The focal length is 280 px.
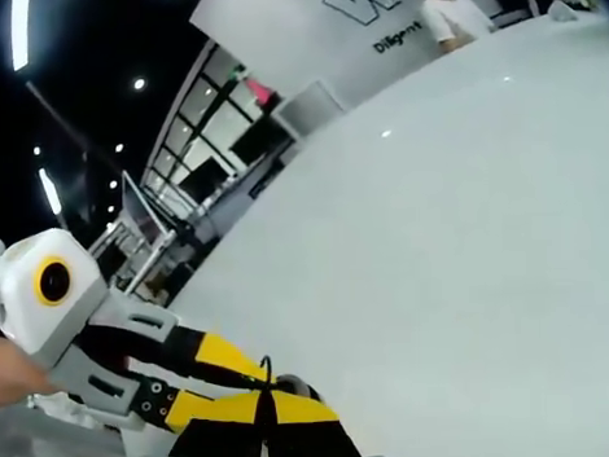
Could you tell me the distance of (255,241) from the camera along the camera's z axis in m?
0.480

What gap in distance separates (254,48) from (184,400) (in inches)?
99.00

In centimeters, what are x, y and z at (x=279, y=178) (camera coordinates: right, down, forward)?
(-7.9, -16.4, 87.6)

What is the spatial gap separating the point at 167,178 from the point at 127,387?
15.541ft

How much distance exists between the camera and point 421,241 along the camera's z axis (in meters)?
0.186

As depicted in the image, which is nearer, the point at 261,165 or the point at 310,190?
the point at 310,190

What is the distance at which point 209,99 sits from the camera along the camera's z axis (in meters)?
3.116

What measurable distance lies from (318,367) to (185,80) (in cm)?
360.4

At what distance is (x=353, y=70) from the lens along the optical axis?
1979 mm

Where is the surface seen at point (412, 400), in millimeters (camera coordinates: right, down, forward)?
(52, 75, 99)

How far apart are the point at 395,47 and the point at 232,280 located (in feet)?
7.459

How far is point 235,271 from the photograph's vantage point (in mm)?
428

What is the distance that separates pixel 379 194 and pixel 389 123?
28.4cm

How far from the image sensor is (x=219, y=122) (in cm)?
332.0

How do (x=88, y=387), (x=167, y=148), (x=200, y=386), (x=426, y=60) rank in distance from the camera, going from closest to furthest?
(x=88, y=387) < (x=200, y=386) < (x=426, y=60) < (x=167, y=148)

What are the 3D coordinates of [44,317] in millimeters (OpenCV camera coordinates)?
(-132, 43, 87)

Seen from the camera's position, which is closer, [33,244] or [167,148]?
[33,244]

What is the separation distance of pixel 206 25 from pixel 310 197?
7.940ft

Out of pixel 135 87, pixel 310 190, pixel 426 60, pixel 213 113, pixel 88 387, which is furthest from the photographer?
pixel 213 113

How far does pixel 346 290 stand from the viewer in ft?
0.663

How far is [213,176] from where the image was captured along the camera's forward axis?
8.335 feet

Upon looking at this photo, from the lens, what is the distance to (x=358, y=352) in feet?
0.478

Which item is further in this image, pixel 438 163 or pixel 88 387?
pixel 438 163
